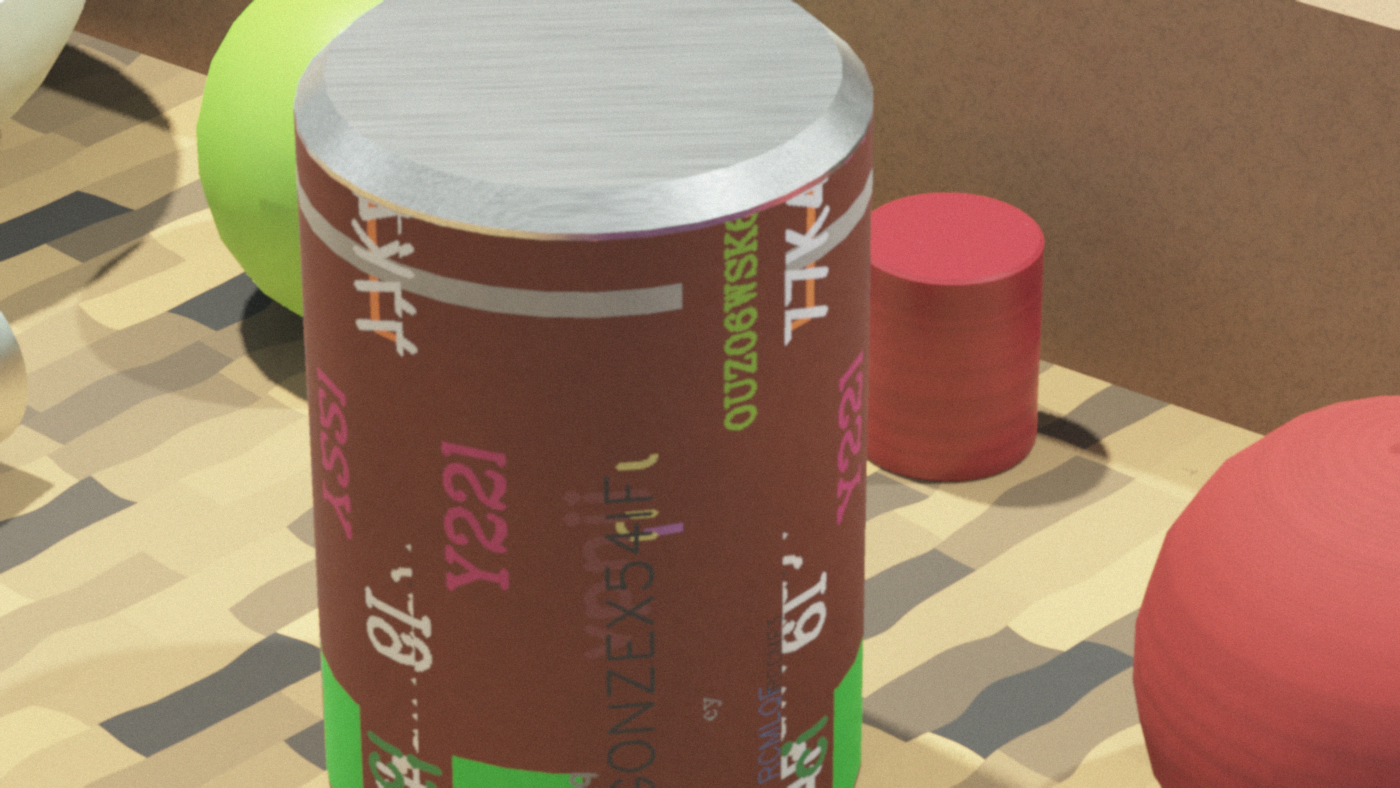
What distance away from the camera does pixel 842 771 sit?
0.650 m

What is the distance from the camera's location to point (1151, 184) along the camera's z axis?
2.427 ft

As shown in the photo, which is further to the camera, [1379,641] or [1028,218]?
[1028,218]

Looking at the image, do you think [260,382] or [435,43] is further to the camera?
[260,382]

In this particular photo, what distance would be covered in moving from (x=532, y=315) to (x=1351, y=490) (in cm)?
10.7

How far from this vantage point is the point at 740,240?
59.0 centimetres

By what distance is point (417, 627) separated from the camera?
0.620 meters

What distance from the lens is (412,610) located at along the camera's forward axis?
61.9 centimetres

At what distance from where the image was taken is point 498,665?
0.616m

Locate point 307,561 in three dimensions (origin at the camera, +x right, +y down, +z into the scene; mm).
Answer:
(-58, 25, 717)

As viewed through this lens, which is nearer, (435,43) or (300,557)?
(435,43)

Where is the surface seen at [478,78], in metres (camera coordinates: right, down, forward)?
(-0.028, -0.040, 0.610)

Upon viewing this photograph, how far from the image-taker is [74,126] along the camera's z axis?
83.8 cm

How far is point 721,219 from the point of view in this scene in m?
0.587

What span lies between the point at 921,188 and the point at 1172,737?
171 millimetres

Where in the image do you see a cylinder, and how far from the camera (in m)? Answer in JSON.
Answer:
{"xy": [953, 336], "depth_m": 0.722}

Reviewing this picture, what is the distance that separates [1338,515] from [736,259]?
0.083 metres

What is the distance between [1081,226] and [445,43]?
163mm
